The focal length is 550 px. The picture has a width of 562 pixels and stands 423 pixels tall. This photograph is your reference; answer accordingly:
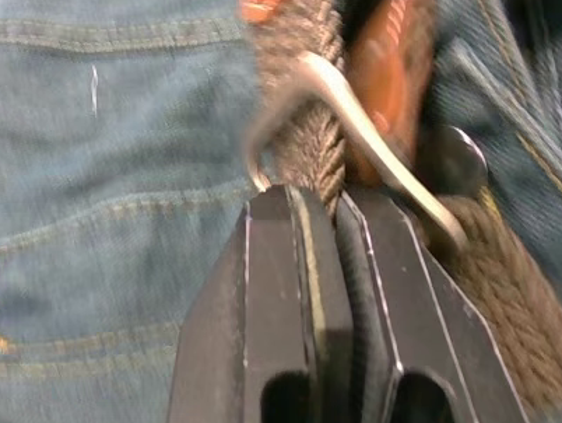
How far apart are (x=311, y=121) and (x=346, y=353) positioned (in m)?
0.046

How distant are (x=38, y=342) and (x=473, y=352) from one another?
11.8cm

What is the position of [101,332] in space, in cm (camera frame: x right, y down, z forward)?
(-4.5, 3.0, 13.7)

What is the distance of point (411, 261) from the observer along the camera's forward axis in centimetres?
7.0

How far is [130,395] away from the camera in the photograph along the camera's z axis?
5.02 inches

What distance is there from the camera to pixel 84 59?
0.630 feet

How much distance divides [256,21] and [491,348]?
7.9 cm

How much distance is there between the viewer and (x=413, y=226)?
0.075 metres

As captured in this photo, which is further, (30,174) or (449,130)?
(30,174)

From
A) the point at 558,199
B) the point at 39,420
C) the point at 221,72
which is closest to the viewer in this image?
the point at 558,199

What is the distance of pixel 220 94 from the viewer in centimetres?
16.3

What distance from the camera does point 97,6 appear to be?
7.97 inches

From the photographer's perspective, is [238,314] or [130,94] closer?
[238,314]

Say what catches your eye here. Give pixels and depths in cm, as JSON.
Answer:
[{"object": "braided belt", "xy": [315, 149], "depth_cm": 9.4}, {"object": "buckle", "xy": [361, 149], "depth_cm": 9.0}]

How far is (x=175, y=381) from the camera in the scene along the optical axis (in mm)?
60

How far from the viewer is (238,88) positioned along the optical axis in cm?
16.1

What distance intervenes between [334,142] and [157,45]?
0.116 metres

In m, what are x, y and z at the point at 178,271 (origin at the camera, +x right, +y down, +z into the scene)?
(-0.026, 0.015, 0.138)
